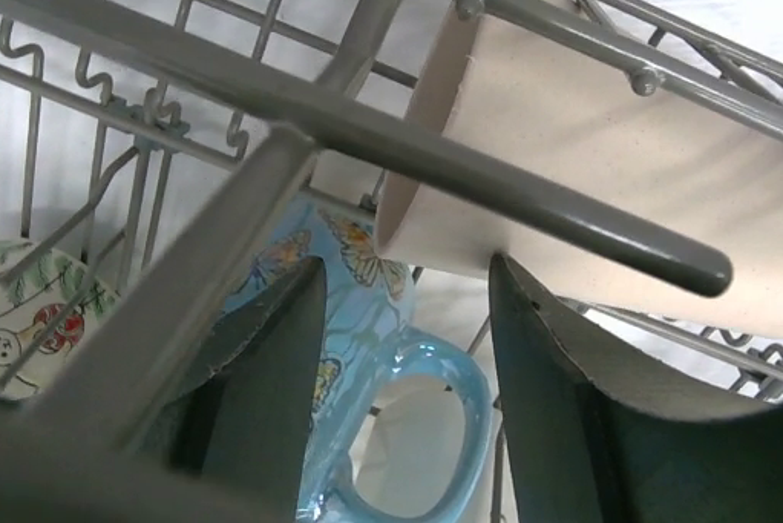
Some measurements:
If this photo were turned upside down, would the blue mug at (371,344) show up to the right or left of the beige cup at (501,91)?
right

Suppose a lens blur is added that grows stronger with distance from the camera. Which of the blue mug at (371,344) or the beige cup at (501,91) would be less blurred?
the beige cup

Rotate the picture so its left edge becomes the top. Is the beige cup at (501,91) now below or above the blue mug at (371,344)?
below

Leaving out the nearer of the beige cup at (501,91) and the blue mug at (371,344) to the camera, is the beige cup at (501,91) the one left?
no

